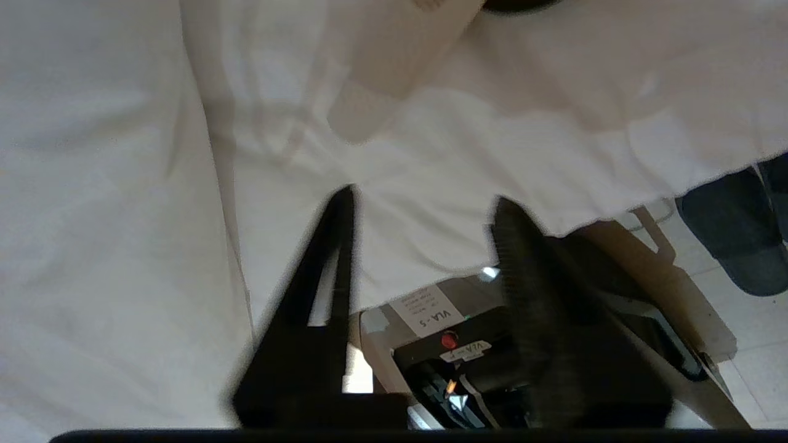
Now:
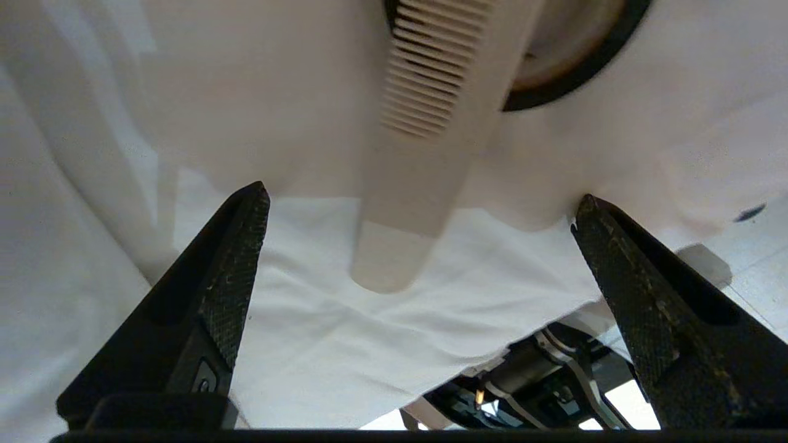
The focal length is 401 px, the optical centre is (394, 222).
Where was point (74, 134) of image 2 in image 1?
out of view
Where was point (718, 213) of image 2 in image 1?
[671, 168]
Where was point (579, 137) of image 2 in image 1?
[559, 51]
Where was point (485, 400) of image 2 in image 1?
[455, 391]
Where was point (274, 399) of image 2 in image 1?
[267, 250]
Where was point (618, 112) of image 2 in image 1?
[593, 34]
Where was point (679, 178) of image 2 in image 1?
[638, 117]
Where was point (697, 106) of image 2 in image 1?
[659, 46]
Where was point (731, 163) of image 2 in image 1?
[685, 115]
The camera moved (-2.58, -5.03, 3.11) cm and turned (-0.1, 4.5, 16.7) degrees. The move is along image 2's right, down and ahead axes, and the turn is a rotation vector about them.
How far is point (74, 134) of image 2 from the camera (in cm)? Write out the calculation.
Match in image 1: out of view, so can't triangulate
Estimated depth ~ 11.5 cm
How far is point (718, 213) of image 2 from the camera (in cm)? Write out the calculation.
Match in image 1: (671, 168)
Lens distortion: small
With the camera's turn undone = (671, 168) rotated by (0.1, -4.5, -16.7) degrees = (602, 100)
Shift in x = 602 - 718 = -116 px
Pixels from centre = 602 - 394 = 208 px
Depth = (focal length * move right - pixels from centre * move ahead) / shift = (401 * (-2.58) - 208 * 3.11) / (-116) = (-1034.58 - 646.88) / (-116) = -1681.46 / (-116) = 14.5 cm
